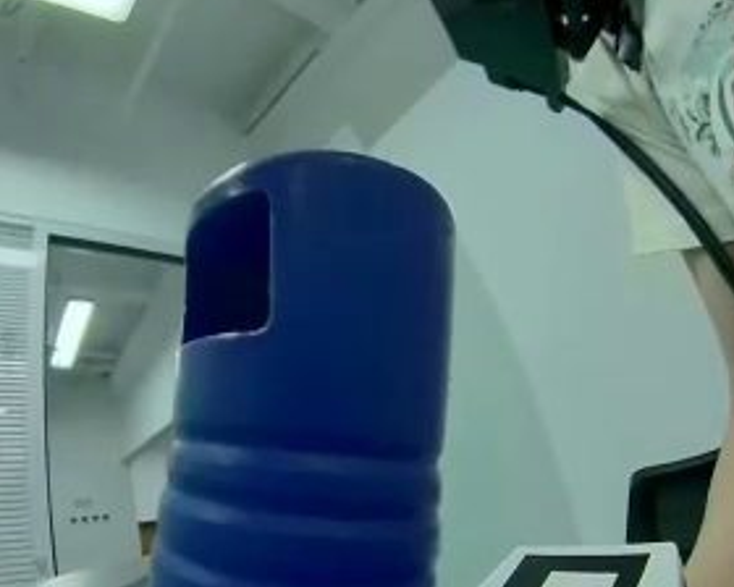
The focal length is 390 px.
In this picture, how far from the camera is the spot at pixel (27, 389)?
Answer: 0.985 meters.
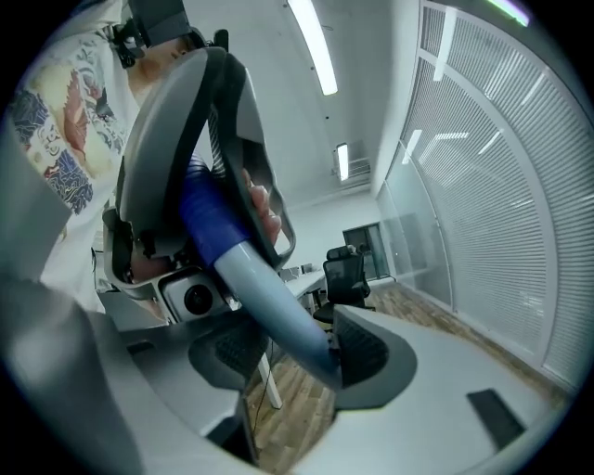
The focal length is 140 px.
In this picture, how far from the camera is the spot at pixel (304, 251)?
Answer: 4.850 meters.
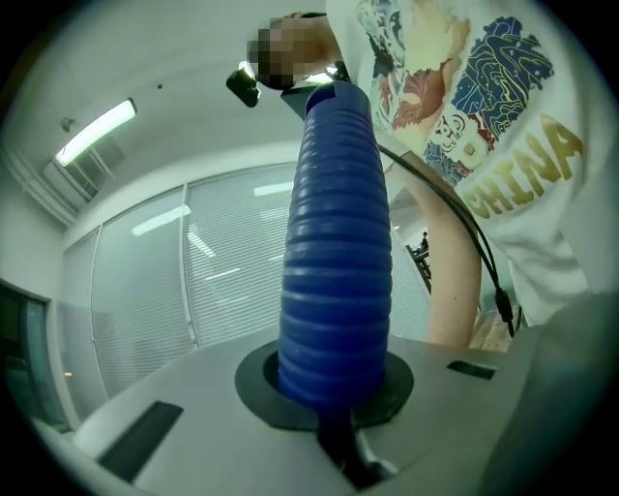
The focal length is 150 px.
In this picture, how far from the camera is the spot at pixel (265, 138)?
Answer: 1.556 meters.
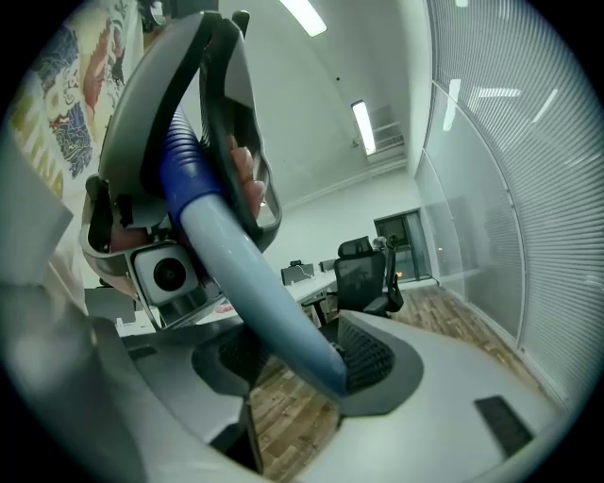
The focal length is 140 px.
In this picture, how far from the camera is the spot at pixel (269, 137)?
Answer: 2.631 meters.
